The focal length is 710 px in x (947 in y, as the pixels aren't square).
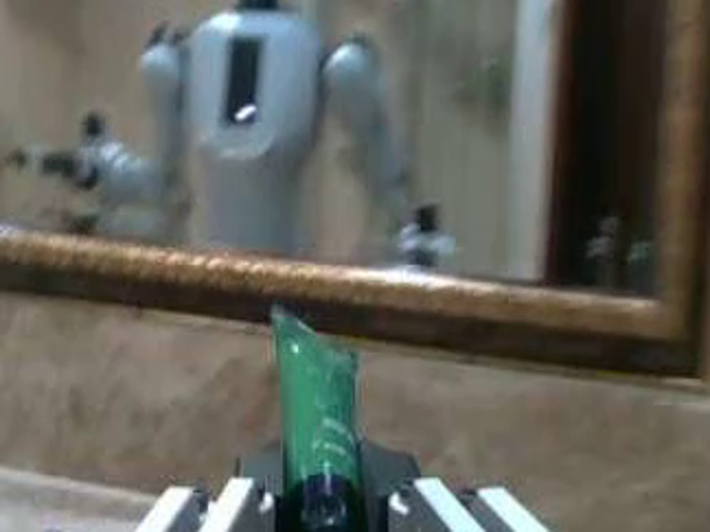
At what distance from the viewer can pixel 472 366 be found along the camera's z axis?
0.624m

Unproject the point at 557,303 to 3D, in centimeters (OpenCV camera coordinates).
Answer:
(16.1, 2.2, 59.7)

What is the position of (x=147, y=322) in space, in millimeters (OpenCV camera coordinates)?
(-191, 39, 646)

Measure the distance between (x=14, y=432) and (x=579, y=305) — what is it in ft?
1.697

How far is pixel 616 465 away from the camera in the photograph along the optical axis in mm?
618

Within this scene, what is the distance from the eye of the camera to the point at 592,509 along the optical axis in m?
0.621

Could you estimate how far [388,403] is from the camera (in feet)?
2.067

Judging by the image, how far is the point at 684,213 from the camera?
0.605 metres

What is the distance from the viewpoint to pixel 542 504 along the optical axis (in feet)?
2.043

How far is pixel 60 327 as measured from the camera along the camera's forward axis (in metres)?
0.653

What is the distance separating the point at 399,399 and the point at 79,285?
303 mm

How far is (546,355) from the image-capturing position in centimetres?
61.8

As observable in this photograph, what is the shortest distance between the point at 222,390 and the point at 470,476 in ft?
0.731

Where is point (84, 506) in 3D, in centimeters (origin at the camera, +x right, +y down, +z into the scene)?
(-23.9, 15.9, 61.5)

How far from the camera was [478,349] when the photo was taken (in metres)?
0.624

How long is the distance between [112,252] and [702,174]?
50.4 centimetres
